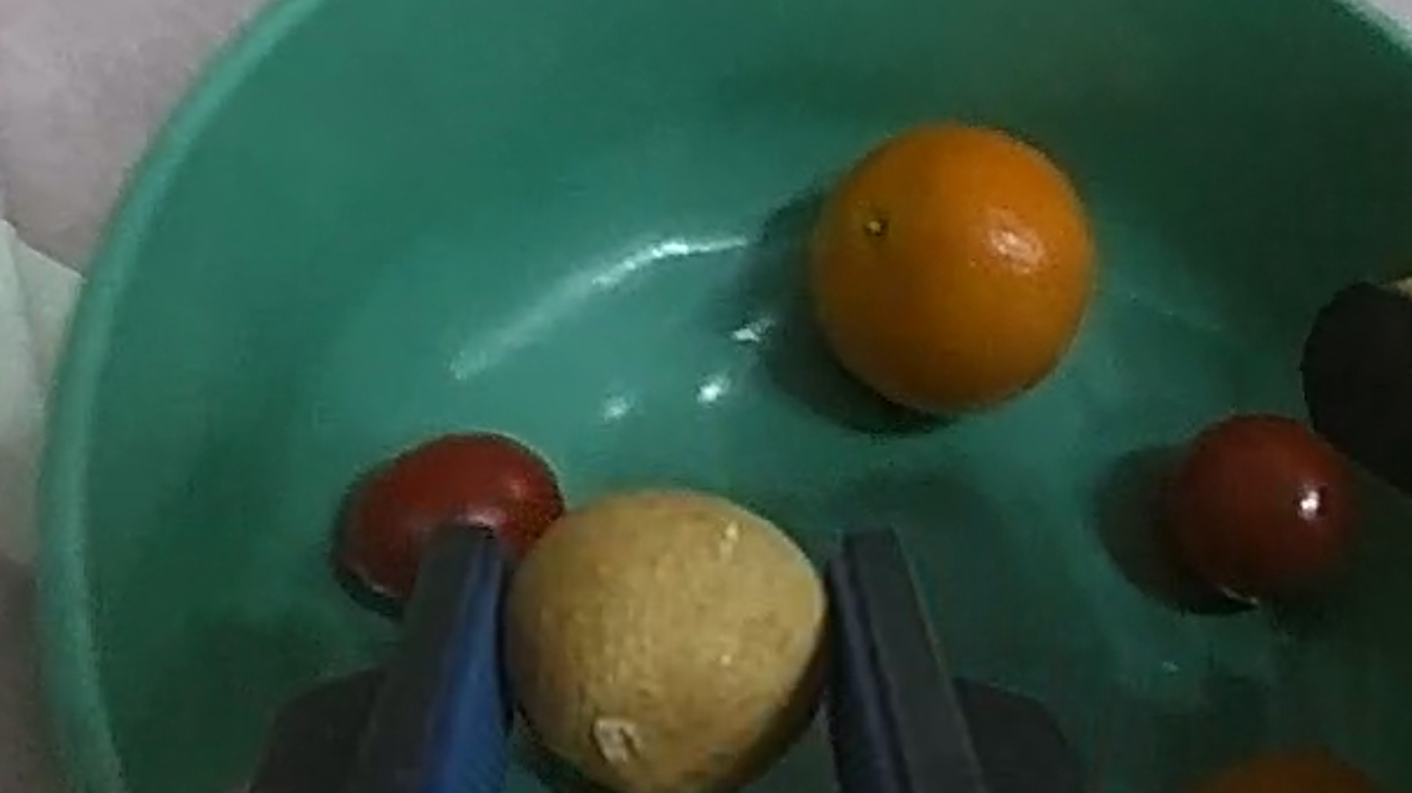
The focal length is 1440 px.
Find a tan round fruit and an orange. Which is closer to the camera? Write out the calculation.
Tan round fruit: pixel (659, 612), depth ≈ 10.5 cm
Orange: pixel (944, 243), depth ≈ 21.0 cm
Depths: 10.5 < 21.0
Answer: tan round fruit
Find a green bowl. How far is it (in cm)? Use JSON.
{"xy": [516, 171], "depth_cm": 21.3}
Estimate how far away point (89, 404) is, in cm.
12.9
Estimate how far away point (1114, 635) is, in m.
0.216
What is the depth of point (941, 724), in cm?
9.2
